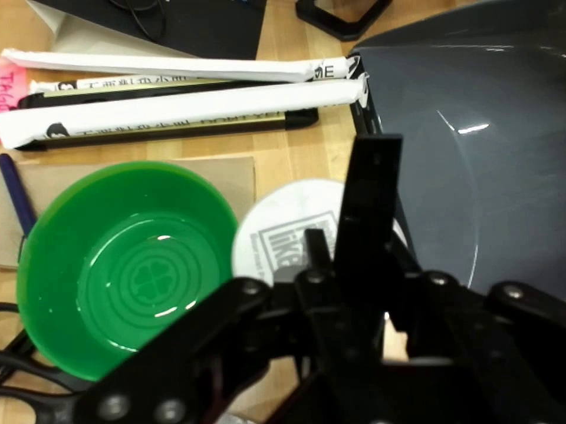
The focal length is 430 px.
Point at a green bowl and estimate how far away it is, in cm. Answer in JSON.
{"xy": [151, 277], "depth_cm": 27.0}
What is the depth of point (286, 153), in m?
0.319
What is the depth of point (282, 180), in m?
0.311
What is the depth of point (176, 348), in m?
0.094
